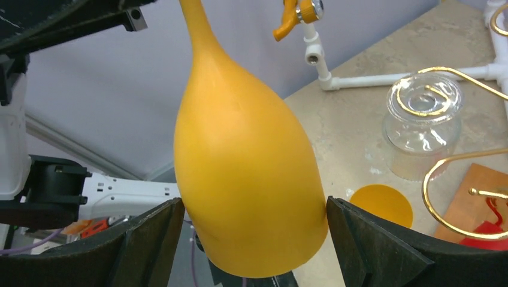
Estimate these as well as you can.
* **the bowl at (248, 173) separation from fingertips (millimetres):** 41
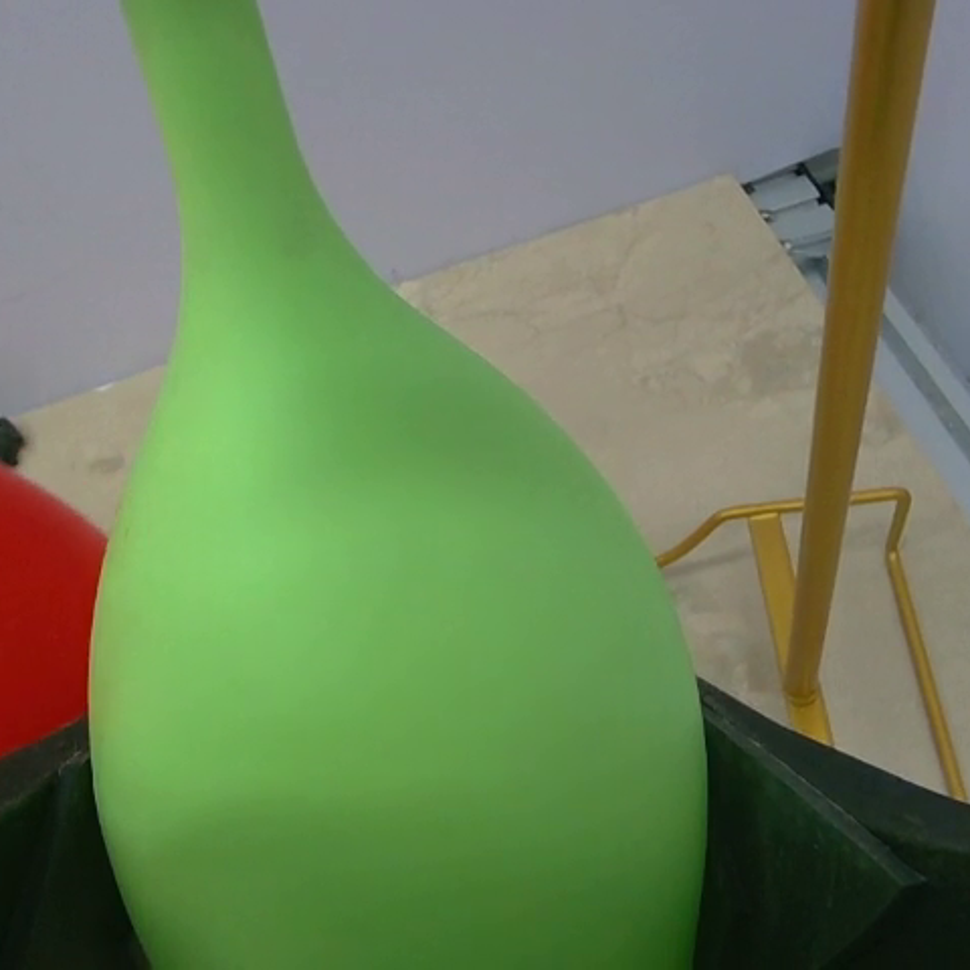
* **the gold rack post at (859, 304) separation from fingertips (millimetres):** 103
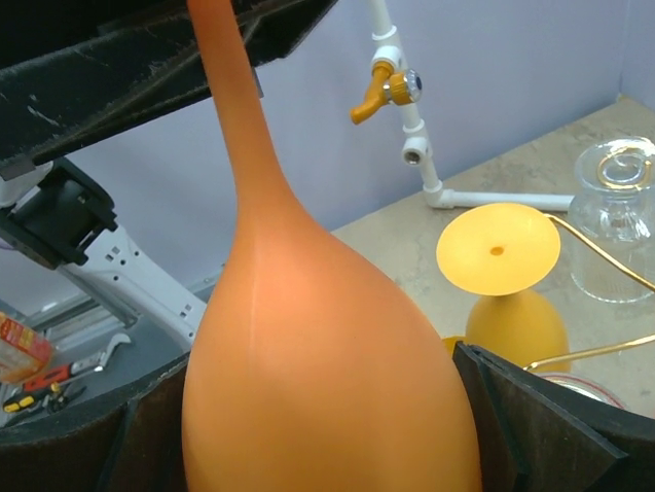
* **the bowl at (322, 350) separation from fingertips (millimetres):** 68
